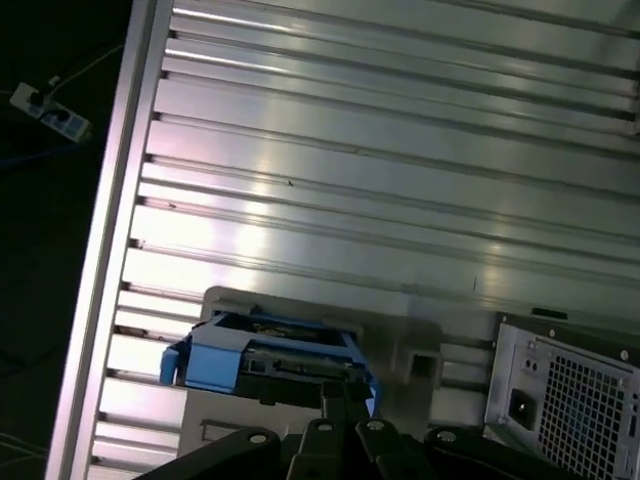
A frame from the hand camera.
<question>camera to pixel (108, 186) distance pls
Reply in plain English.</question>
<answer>Along the camera's viewing axis, pixel (108, 186) is 14.5 inches out.</answer>
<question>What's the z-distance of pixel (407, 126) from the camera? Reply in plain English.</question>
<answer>Pixel (407, 126) lies at roughly 15.1 inches from the camera.</answer>
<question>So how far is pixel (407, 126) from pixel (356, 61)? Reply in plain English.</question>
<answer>Pixel (356, 61) lies at a distance from pixel (407, 126) of about 3.1 inches.</answer>
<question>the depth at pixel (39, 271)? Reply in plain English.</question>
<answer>The image puts pixel (39, 271) at a depth of 45.6 inches.</answer>
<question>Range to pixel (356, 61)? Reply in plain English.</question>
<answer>The camera is separated from pixel (356, 61) by 15.2 inches.</answer>
